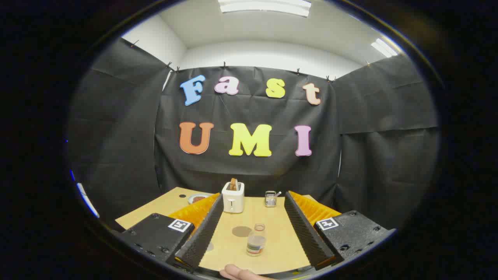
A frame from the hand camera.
Question: Along the optical axis, what's the offset from the round grey-brown coaster at pixel (x=242, y=231) to the spot at pixel (x=214, y=130)?
Answer: 56.6 cm

Question: Along the optical axis, what's the offset from the wooden table at pixel (x=272, y=218) to the spot at pixel (x=307, y=98)?
Answer: 48.5 cm

Question: Along the optical axis, what's the offset from the white toaster at pixel (x=233, y=197) to the spot at pixel (x=144, y=136)?
Answer: 19.0 cm

Question: Along the optical axis, what's the offset from the spot at pixel (x=190, y=186) to the spot at pixel (x=254, y=58)?
Answer: 19.0 cm

Question: how far away is the spot at pixel (x=181, y=67) from the camera in this shot
Answer: 108.6 cm

Question: If I'm looking through this camera, how far away is the spot at pixel (x=336, y=119)?
Answer: 103.8 cm

